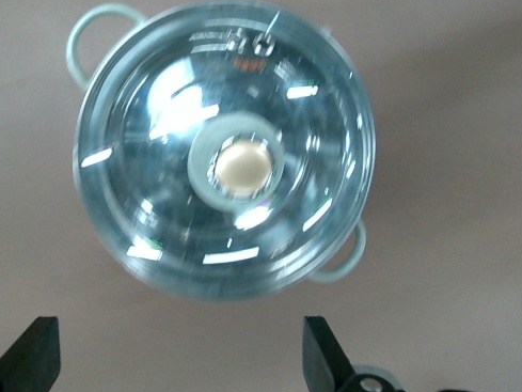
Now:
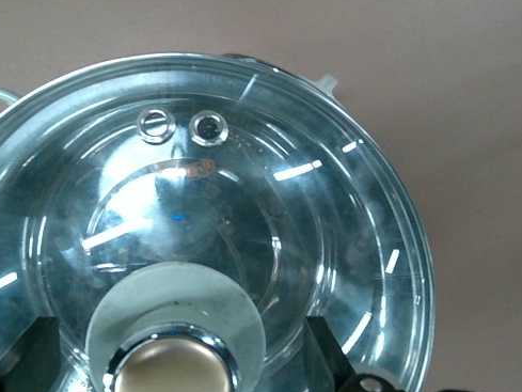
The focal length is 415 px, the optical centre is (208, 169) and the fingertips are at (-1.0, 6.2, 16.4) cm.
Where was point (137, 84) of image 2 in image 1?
[223, 15]
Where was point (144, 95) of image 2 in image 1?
[226, 21]
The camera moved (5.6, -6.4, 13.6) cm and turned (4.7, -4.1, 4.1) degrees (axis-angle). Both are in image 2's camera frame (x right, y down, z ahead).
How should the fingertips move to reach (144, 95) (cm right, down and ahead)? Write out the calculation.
Match in image 1: (226, 21)
Lens distortion: small
Corrected for the turn = (226, 21) rotated by (-4.7, 4.1, -4.1) degrees = (246, 56)
Shift in x = 246 − 144 = 102 px
Pixels from centre = 246 − 208 = 38 px
Depth = (focal length × move right − pixels from centre × move ahead) / shift = (415 × 5.6 − 38 × 13.6) / 102 = (2324 − 516.8) / 102 = 1807.2 / 102 = 17.7 cm
Right of the camera = (x − centre x) × depth / focal length = (144 − 208) × 17.7 / 415 = -2.7 cm
Down from the camera = (y − centre y) × depth / focal length = (95 − 169) × 17.7 / 415 = -3.2 cm
Offset = (right, down, depth) − fingertips = (-2.7, -3.2, 17.7) − (-1.0, 6.2, 16.4) = (-1.7, -9.4, 1.3) cm
Would the fingertips close on that exact spot? no
